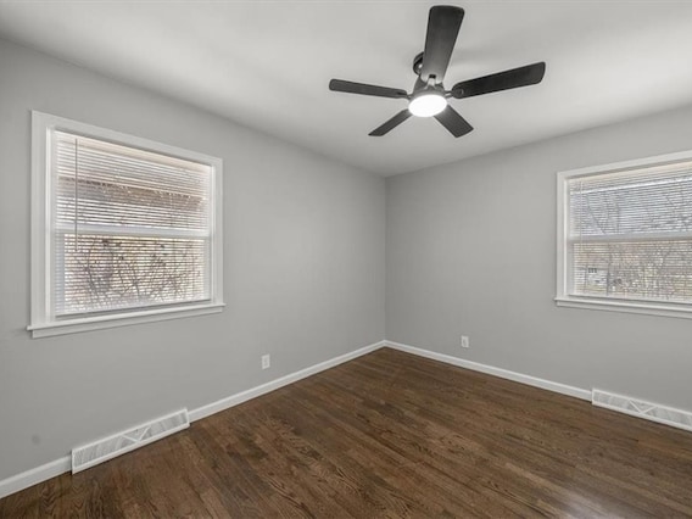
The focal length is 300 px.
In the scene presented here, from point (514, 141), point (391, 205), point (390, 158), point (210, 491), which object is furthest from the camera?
point (391, 205)

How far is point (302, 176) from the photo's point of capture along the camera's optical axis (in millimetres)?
3294

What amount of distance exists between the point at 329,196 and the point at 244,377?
7.08 feet

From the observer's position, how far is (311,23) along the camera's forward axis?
1576 mm

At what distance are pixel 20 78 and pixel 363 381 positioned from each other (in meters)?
3.42

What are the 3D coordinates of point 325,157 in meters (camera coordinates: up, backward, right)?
(1.22, -3.57, -0.23)

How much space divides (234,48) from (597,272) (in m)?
3.42

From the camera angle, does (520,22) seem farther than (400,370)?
No

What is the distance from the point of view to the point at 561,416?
2.43m

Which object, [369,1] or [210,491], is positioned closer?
[369,1]

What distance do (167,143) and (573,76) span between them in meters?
2.93

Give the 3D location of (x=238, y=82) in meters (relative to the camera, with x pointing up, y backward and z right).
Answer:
(1.25, -2.12, -0.75)

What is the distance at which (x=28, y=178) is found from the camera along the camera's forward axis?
1790 millimetres

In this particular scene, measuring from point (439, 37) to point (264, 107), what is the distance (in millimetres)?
1595

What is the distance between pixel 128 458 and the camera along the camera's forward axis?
2022 mm

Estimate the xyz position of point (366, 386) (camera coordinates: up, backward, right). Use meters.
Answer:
(-1.31, -3.04, 0.21)

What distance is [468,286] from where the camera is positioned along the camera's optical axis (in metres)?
3.52

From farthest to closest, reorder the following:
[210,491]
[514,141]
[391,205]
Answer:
[391,205]
[514,141]
[210,491]

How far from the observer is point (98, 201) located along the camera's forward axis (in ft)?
6.67

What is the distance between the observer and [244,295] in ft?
9.19

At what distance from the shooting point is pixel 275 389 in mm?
3006

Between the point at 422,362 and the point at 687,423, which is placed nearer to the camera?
the point at 687,423

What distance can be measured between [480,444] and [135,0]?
3307 millimetres
